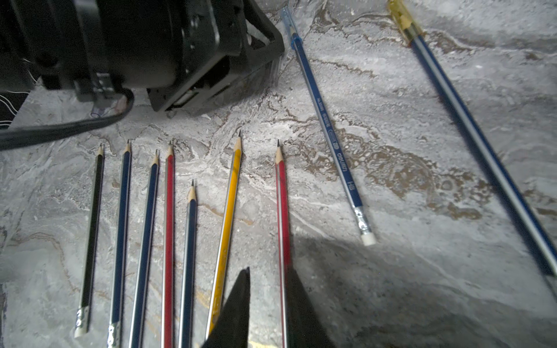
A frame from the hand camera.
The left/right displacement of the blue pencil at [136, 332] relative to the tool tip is 99 mm left.
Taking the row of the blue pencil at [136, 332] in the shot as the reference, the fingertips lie above it.
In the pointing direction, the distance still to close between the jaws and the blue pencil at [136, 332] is 15 mm.
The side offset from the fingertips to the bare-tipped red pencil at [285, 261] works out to 9 mm right.
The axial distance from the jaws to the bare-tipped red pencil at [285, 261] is 24 mm.
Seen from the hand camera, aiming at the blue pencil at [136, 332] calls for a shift down.
